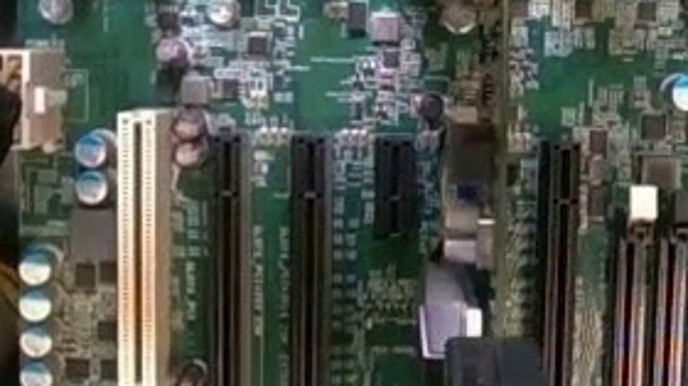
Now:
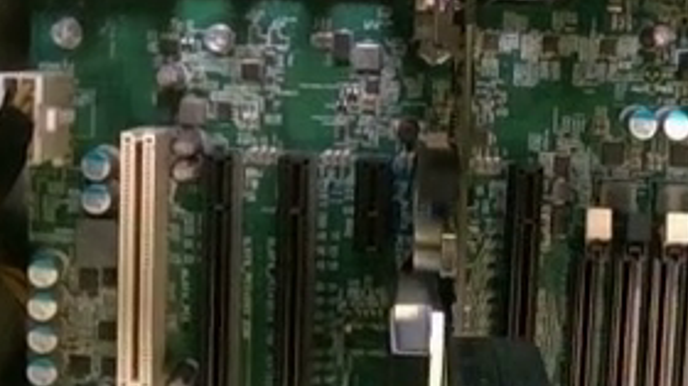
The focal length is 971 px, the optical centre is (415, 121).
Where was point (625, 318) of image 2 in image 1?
[671, 306]
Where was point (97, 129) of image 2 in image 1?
[91, 112]
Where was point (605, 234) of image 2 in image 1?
[650, 215]
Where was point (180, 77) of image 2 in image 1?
[181, 53]
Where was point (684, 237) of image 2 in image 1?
out of view
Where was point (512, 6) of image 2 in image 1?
out of view
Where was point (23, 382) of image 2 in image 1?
out of view
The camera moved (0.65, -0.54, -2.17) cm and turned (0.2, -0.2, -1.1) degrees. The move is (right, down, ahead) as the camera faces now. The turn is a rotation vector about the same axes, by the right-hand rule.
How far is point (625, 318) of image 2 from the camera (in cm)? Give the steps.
In image 1: (671, 306)
Lens distortion: small
Without the rotation = (671, 306) rotated by (-0.2, 0.2, 1.1) degrees = (671, 315)
Disparity in x = 671 - 625 = 46 px
Pixels from centre = 671 - 415 = 256 px
Depth = (focal length · move right - pixels from centre · move ahead) / disparity = (971 · 0.65 - 256 · (-2.17)) / 46 = (631.15 - (-555.52)) / 46 = 1186.67 / 46 = 25.8 cm
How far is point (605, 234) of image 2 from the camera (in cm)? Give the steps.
In image 1: (650, 215)
Lens distortion: small
Without the rotation = (650, 215) rotated by (-0.2, 0.2, 1.1) degrees = (652, 223)
Disparity in x = 652 - 605 = 47 px
Pixels from centre = 652 - 415 = 237 px
Depth = (focal length · move right - pixels from centre · move ahead) / disparity = (971 · 0.65 - 237 · (-2.17)) / 47 = (631.15 - (-514.29)) / 47 = 1145.44 / 47 = 24.4 cm
